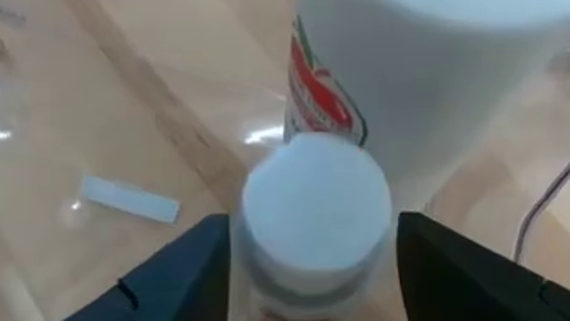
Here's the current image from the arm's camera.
- Would a gripper nudging the big white bottle @ [462, 0] straight to the image's closest side edge push it right or left? Return JSON.
- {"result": "right"}
- On a slide of this picture viewed from its reverse side, which way from the small white-capped paint bottle @ [316, 235] is the big white bottle @ [462, 0], left or right? Return JSON.
- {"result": "left"}
